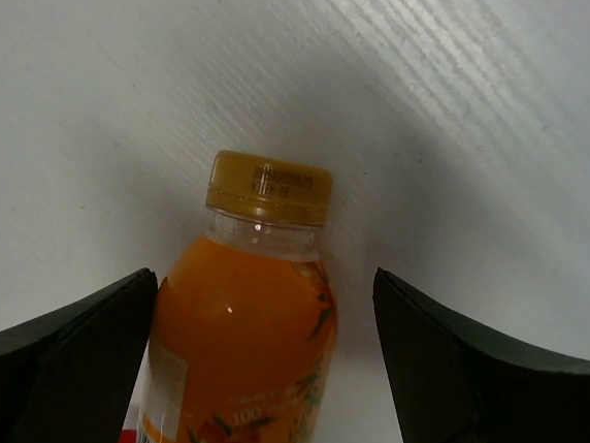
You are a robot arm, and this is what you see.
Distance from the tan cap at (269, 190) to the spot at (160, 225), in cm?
~7 cm.
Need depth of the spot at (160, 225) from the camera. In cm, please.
~17 cm.
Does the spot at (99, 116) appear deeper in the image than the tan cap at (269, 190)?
Yes.
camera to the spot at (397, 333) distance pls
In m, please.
~0.12 m.
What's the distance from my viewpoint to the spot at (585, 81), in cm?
~13 cm.
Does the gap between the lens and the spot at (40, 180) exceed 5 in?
Yes.
